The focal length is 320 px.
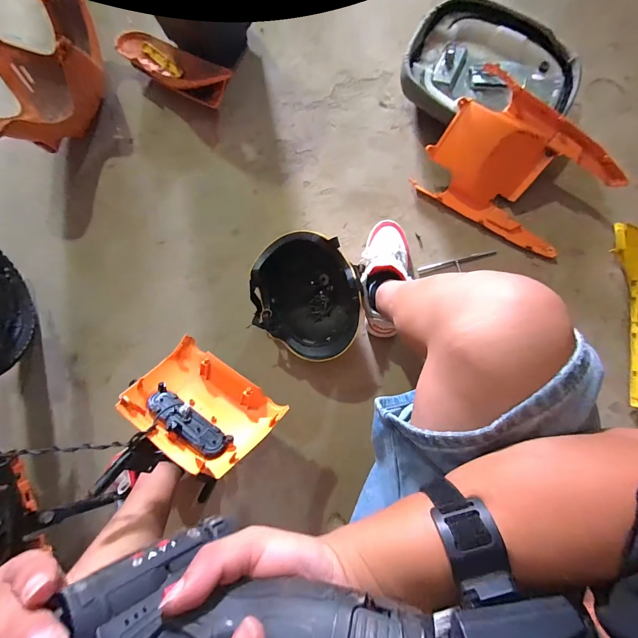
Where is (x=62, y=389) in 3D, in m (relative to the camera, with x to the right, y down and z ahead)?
(-0.658, 0.182, 0.815)

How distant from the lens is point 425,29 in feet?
2.337

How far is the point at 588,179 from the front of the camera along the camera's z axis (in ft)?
2.457

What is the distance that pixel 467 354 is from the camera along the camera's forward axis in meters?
0.255

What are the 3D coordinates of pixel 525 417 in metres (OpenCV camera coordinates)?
(0.155, 0.074, 0.239)

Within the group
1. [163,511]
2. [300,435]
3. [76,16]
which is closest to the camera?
[163,511]

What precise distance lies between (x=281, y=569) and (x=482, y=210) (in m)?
0.799

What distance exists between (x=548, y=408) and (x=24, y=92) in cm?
128.3

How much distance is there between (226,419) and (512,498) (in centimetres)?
51.4

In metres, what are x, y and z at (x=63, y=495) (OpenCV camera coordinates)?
(-0.656, 0.454, 0.818)

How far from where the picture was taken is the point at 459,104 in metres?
0.679

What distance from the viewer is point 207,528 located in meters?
0.235

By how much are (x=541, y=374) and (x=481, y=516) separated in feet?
0.353

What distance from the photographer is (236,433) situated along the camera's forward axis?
0.616 m

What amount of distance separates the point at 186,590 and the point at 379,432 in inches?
9.78

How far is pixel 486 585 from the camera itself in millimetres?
191

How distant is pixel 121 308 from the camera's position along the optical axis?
805mm

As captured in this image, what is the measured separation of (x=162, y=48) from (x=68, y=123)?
313 millimetres

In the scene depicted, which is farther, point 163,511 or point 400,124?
point 400,124

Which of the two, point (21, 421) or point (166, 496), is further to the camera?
point (21, 421)

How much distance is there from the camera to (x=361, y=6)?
884 millimetres

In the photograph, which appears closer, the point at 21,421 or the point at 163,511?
the point at 163,511

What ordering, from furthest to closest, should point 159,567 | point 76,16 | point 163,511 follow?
point 76,16 → point 163,511 → point 159,567
